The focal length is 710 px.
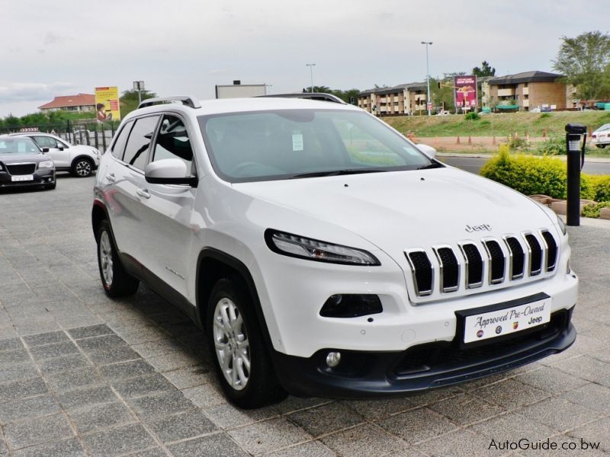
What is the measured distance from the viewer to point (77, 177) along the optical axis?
23172mm

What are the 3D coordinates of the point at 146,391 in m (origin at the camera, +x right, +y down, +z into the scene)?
(-0.93, 0.96, 4.13)

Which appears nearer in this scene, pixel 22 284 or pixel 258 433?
pixel 258 433

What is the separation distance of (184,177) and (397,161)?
56.3 inches

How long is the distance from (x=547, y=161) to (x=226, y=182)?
352 inches

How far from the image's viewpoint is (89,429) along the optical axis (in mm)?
3625

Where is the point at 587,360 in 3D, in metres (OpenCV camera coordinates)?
(1.77, 0.83, 4.41)

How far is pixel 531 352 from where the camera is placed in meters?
3.54

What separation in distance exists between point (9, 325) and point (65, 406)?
2038mm

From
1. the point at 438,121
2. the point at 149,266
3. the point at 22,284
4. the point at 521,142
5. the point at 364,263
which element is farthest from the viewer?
the point at 438,121

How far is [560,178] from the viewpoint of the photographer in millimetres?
11328

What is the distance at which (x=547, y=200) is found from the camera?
36.1 feet

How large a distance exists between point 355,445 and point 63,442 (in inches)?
56.7

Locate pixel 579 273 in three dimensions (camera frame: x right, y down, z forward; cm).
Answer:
(261, 42, 671)

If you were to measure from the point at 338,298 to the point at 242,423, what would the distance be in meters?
0.95

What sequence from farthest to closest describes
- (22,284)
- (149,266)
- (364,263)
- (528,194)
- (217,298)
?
(528,194)
(22,284)
(149,266)
(217,298)
(364,263)

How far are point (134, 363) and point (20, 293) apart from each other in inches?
107

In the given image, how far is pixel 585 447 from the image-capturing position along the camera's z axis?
3266mm

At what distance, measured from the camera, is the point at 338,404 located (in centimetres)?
385

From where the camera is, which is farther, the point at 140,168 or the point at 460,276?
the point at 140,168

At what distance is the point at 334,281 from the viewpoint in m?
3.16

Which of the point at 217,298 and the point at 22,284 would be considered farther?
the point at 22,284

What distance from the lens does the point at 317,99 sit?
18.2 feet
